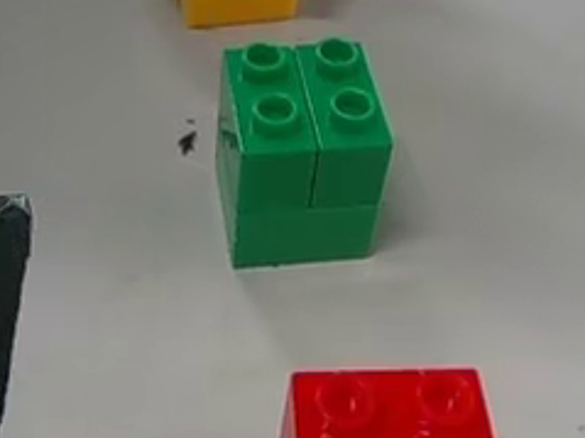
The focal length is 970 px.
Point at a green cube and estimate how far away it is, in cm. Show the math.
Location: (336, 69)
Edge pixels: (338, 40), (354, 205)
Size in the image = sqrt((354 - 338)^2 + (205 - 40)^2) = 166 px
Actual size ≈ 3.6 cm
Distance = focal length * actual size / size in the image = 970 * 3.6 / 166 = 21.0 cm
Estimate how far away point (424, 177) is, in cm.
23.7
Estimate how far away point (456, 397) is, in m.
0.156
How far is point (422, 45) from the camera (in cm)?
27.0
